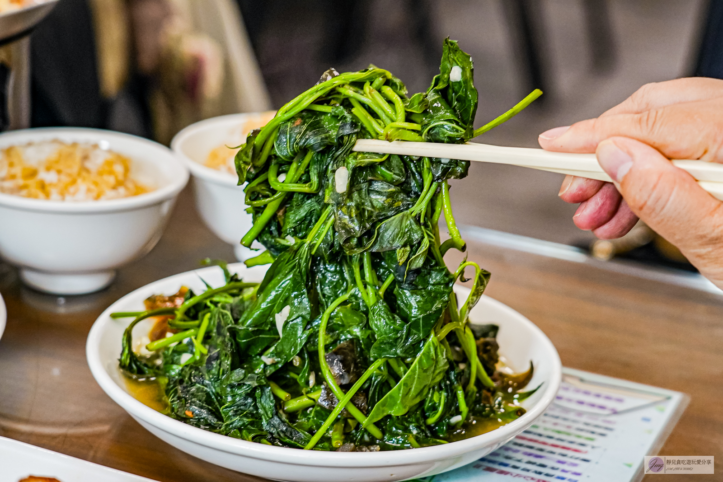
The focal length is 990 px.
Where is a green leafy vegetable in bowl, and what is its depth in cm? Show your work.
Pixel: (342, 285)
Opposite edges: (281, 444), (446, 42)
Size in pixels = sqrt((446 - 281)**2 + (444 - 42)**2) = 435 px
Actual size ~ 19.3 cm
Distance from the camera = focal length * actual size / size in pixels = 990 * 19.3 / 435 = 43.9 cm
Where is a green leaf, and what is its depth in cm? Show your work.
Pixel: (414, 382)
Opposite edges: (373, 423), (444, 349)
Size in pixels = sqrt((444 - 373)**2 + (423 - 349)**2) = 103 px
Actual size ~ 4.4 cm
Distance from the camera = focal length * actual size / size in pixels = 990 * 4.4 / 103 = 42.3 cm
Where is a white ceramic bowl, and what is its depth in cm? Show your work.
Pixel: (217, 181)
Opposite edges: (213, 118), (238, 259)
Size in pixels = sqrt((238 - 213)**2 + (259 - 118)**2) = 143 px
Actual size ~ 9.3 cm
Distance from the camera = focal length * actual size / size in pixels = 990 * 9.3 / 143 = 64.4 cm
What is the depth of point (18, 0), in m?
0.625
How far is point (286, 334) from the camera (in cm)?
44.3
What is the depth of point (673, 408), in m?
0.527
